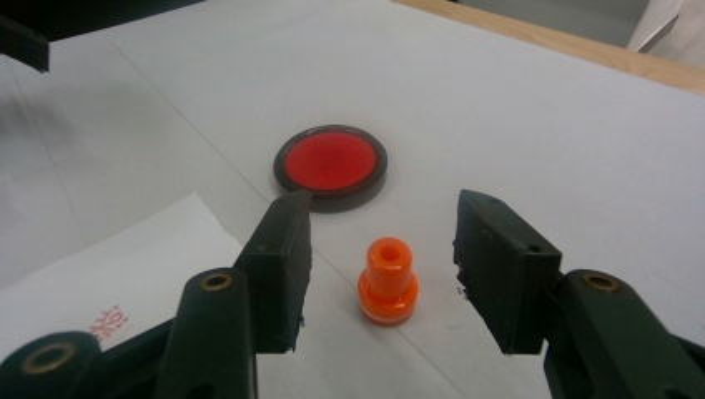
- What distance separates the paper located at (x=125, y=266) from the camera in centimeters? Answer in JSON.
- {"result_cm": 18.8}
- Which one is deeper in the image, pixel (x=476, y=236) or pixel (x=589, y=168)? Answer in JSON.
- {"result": "pixel (x=589, y=168)"}
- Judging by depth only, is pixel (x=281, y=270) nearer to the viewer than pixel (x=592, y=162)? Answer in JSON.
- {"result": true}
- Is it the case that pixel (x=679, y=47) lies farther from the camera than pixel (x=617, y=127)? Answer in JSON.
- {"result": true}
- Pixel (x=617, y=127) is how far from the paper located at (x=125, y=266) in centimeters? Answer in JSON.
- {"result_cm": 32.2}
